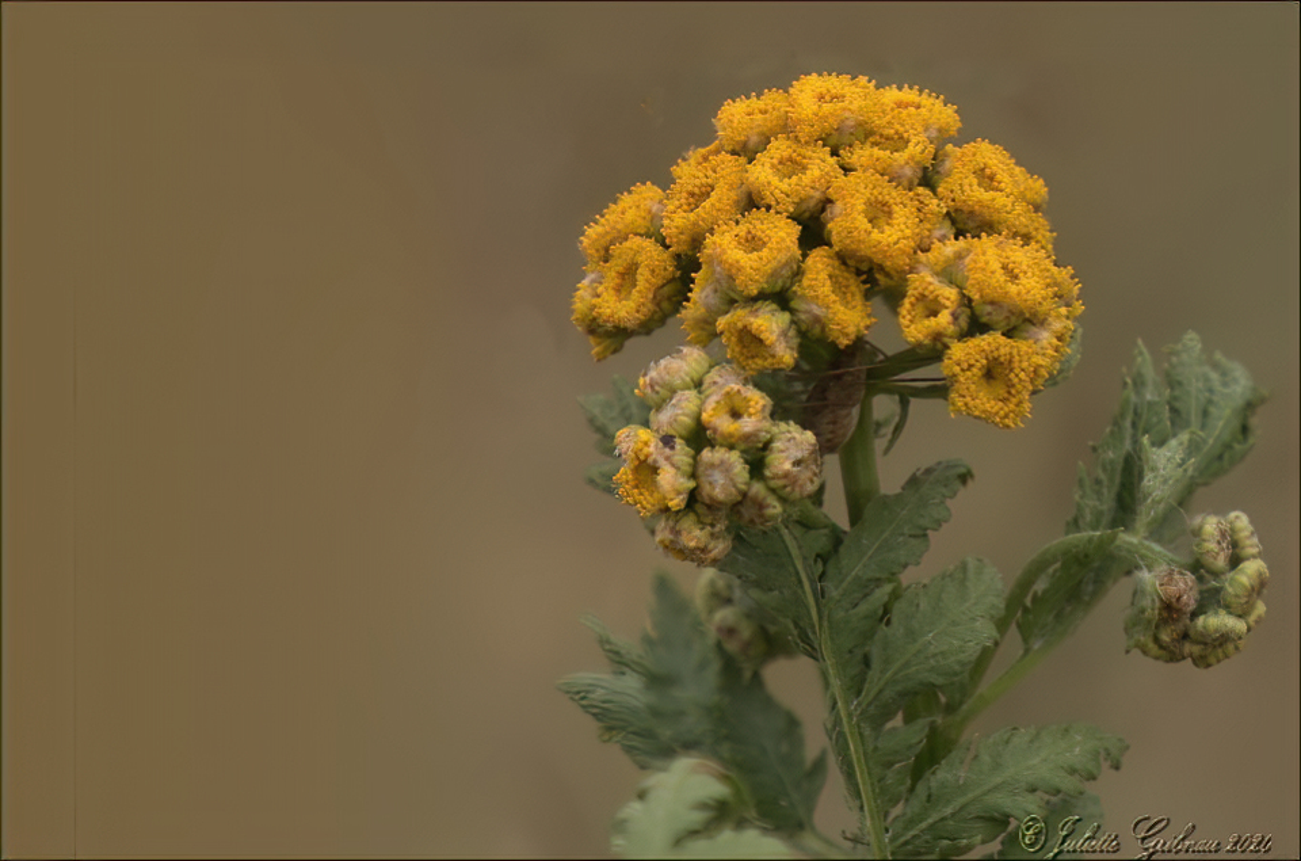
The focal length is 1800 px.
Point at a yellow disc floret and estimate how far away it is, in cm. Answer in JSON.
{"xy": [992, 193], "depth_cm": 13.9}
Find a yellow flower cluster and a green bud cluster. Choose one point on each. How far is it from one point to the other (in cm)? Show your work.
Yellow flower cluster: at (842, 242), depth ≈ 13.5 cm
Green bud cluster: at (710, 457), depth ≈ 12.9 cm
Gap in the image plane ≈ 1.9 cm
Depth gap = 13.5 - 12.9 = 0.6 cm
Straight-line distance = √(gap in the image plane² + depth gap²) = √(1.9² + 0.6²) = 2.0 cm
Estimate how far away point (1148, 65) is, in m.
0.18
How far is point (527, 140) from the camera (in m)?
0.17
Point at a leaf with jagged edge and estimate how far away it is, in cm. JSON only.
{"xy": [701, 712], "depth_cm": 16.0}
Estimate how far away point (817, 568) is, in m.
0.15
